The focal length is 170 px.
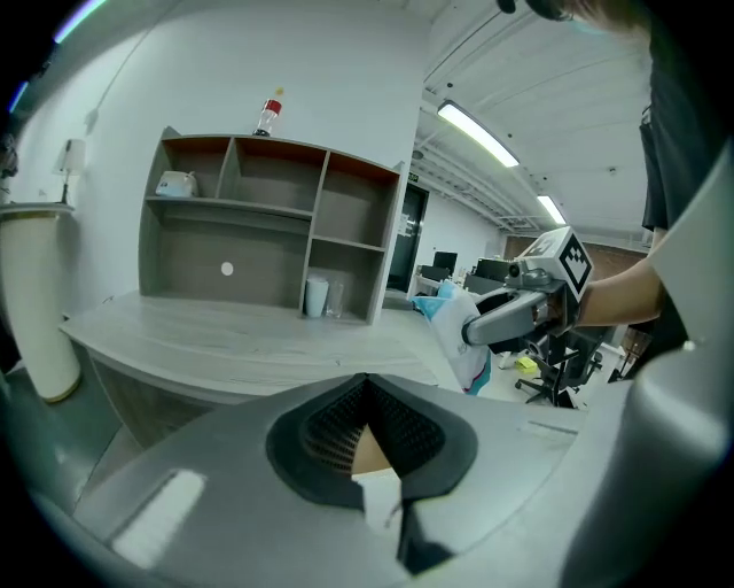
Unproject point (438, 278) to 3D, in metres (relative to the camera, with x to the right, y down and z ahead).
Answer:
(1.340, -0.231, 3.121)

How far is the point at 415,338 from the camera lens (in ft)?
7.517

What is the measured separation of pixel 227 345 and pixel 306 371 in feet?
0.657

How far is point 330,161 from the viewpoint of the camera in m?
0.513

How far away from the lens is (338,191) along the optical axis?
606 mm

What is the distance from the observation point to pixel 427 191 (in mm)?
3483

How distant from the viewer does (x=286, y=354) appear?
1.186ft

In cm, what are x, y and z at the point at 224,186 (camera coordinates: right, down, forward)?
(-44.6, -32.5, 39.9)

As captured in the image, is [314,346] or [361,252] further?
[361,252]

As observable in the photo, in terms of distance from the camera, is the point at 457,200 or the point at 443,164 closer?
the point at 443,164

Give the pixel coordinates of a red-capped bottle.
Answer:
(267, 116)

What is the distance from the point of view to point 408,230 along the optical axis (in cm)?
363.4

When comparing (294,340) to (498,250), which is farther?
(498,250)

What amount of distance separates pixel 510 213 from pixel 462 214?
1234 millimetres

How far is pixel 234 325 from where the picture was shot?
411mm

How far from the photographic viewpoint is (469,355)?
0.169 meters

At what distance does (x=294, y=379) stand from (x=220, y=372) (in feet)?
0.464

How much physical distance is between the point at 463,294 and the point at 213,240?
781 millimetres
